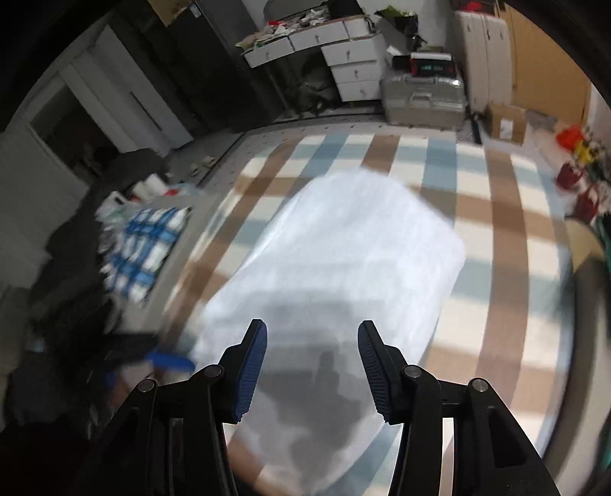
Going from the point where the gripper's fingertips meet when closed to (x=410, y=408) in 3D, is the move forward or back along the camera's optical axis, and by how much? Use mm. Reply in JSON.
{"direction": "back", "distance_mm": 72}

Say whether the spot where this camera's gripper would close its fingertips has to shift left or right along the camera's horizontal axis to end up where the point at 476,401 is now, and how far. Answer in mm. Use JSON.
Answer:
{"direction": "right", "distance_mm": 53}

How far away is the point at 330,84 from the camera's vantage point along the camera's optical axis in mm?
1299

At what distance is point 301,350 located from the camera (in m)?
0.225

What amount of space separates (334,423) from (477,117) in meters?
1.560

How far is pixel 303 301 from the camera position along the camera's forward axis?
24.4 cm

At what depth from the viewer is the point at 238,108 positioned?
1606 millimetres

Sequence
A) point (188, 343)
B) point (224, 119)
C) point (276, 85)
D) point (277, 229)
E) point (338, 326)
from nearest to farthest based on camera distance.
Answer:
point (338, 326)
point (277, 229)
point (188, 343)
point (276, 85)
point (224, 119)

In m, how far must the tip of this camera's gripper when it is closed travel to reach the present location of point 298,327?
0.109

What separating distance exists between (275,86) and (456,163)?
5.733 feet

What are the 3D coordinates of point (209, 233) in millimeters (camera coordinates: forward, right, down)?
(449, -208, -62)

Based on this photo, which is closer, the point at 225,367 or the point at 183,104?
the point at 225,367

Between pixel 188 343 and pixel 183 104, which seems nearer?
pixel 188 343

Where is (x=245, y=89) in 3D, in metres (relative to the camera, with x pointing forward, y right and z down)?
(1.406, -0.507, -1.358)

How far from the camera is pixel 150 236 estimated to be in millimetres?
409

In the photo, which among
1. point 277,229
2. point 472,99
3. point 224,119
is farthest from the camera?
point 224,119

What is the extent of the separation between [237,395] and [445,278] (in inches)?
9.15

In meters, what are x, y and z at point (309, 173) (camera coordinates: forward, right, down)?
(0.454, -0.004, -0.185)

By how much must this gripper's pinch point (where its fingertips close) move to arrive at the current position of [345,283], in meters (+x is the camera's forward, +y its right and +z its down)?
(0.110, 0.034, -0.017)

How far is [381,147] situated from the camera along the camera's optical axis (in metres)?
0.428

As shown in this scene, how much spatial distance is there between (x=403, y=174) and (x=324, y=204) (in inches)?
7.61

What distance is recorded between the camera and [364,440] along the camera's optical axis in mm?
177

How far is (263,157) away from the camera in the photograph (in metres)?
0.538

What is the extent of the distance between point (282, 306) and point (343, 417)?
132 millimetres

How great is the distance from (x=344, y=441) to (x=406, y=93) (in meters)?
1.335

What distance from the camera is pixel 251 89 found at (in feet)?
4.582
